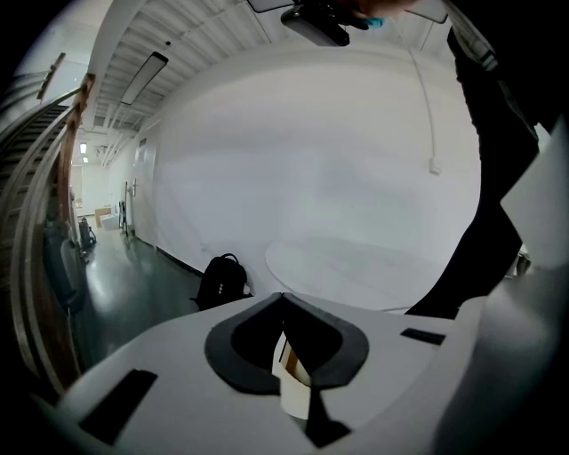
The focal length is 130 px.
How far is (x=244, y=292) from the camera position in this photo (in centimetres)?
98.5

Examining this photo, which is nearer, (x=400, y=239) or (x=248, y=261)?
(x=400, y=239)

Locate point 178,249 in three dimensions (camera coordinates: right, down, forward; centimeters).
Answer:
(-129.3, 27.6, 139.2)

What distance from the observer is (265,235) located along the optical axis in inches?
36.59

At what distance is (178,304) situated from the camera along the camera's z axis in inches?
36.28

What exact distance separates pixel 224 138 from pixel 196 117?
0.54 meters

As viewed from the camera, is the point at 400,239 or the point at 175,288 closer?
the point at 400,239

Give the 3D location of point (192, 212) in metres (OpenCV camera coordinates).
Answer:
(-0.887, -0.138, 1.160)

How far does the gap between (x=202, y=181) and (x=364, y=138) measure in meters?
1.25

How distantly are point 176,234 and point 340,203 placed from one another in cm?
172.2

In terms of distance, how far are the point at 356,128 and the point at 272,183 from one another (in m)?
0.61

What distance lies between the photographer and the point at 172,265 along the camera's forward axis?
1.42 meters

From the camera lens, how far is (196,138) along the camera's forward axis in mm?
983

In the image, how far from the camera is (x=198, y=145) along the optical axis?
0.98 meters

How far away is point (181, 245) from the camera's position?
1.34 meters

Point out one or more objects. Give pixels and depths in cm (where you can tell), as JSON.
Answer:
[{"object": "black backpack", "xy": [221, 278], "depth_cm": 89.3}, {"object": "round white table", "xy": [356, 262]}]

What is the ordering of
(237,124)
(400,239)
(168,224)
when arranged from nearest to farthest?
(400,239)
(237,124)
(168,224)

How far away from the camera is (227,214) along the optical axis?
101.3 centimetres
